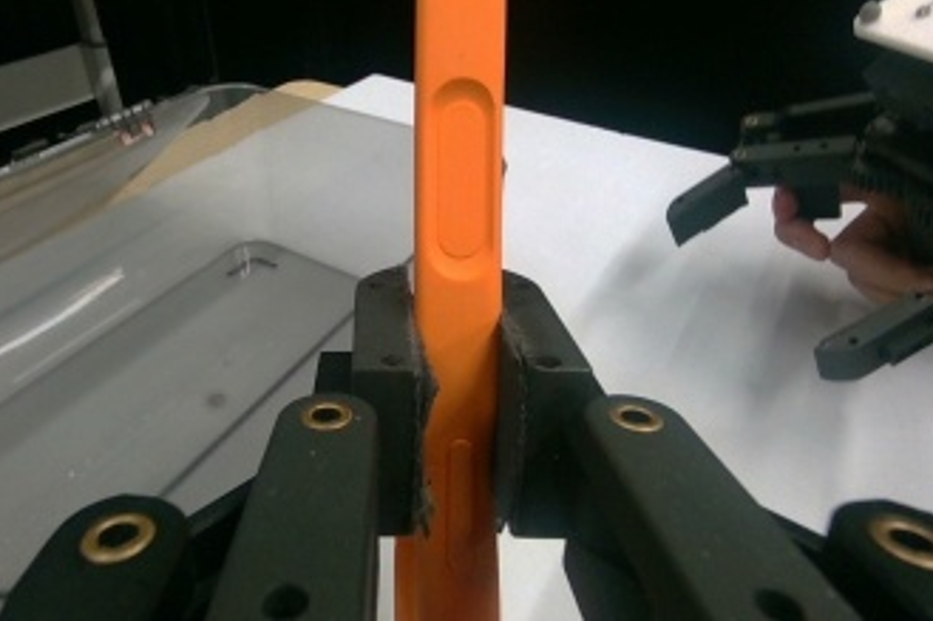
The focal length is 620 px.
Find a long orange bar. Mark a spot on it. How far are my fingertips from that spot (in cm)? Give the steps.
Where the fingertips would meet: pixel (441, 321), depth ≈ 11.4 cm
Long orange bar: pixel (449, 557), depth ≈ 9.0 cm
Forward = object depth - fingertip depth = 9.0 - 11.4 = -2.4 cm
Right of the fingertips ≈ -0.1 cm
Down from the fingertips ≈ 3.3 cm
Distance = √(forward² + right² + down²) = √((-2.4)² + (-0.1)² + 3.3²) = 4.1 cm
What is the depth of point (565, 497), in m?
0.080
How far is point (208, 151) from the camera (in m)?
0.335
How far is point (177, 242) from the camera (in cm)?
34.3
